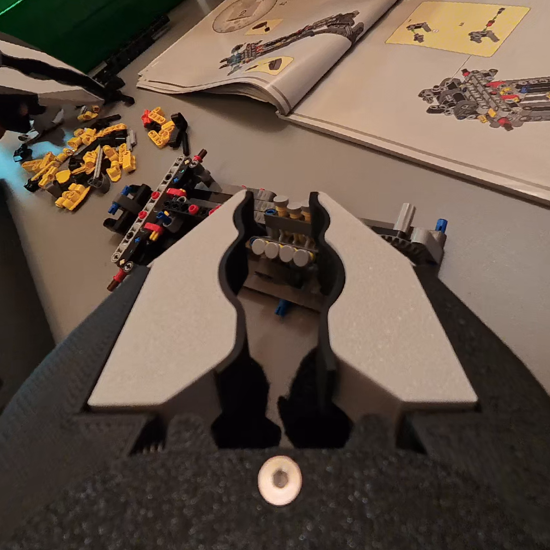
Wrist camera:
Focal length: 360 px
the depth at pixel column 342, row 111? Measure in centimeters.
The z-distance from the camera to pixel column 342, row 111 is 24.9 cm.
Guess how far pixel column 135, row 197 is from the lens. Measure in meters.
The depth of pixel column 135, row 197 is 0.266 m.
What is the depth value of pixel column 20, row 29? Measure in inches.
Relative to the camera, pixel column 20, row 29 sits at a depth of 16.2 in.
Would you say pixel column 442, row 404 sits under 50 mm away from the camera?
Nope.
